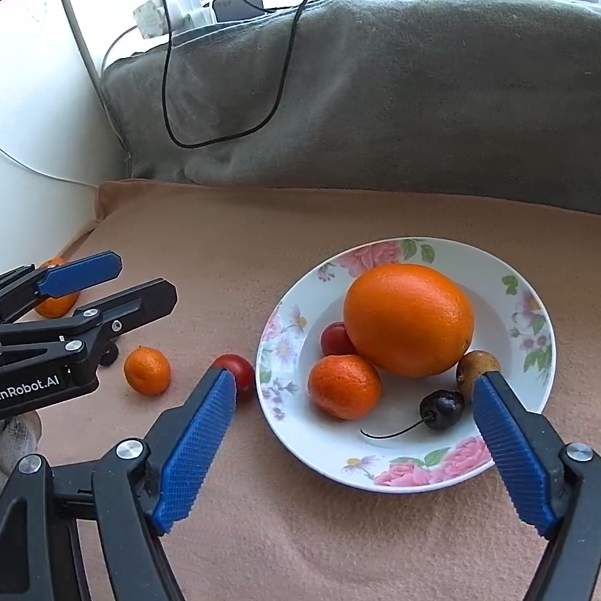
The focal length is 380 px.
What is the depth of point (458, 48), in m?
0.222
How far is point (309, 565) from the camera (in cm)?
15.4
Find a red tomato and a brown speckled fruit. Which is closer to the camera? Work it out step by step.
Red tomato: pixel (244, 373), depth ≈ 23.2 cm
Brown speckled fruit: pixel (478, 362), depth ≈ 19.3 cm
Comparison: 19.3 < 23.2
Answer: brown speckled fruit
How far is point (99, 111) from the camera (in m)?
0.429
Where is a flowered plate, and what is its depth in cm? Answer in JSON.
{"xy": [512, 323], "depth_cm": 21.8}
